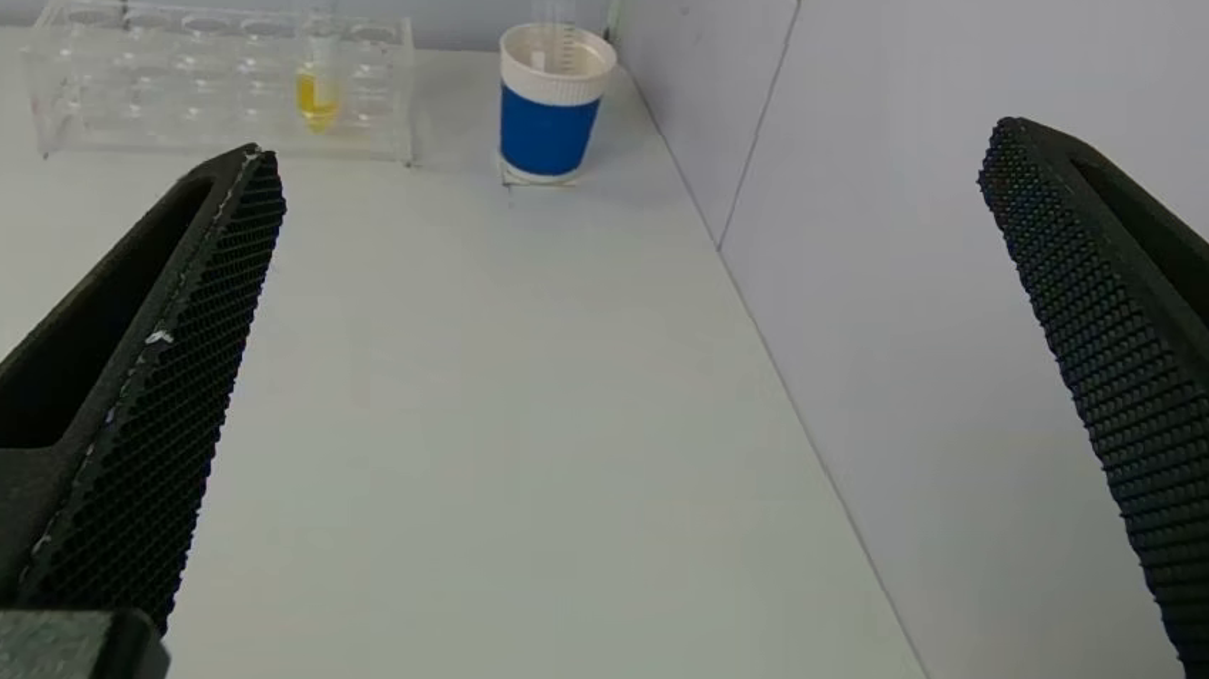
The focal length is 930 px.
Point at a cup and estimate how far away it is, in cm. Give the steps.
Pixel: (556, 54)
Edges: (501, 92), (603, 92)
Size in pixels = 603 - 501 = 102 px
Real size ≈ 6.6 cm
Depth = focal length * real size / size in pixels = 930 * 6.6 / 102 = 60.2 cm
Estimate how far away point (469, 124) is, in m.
0.693
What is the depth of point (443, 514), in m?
0.423
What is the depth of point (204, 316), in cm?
10.0
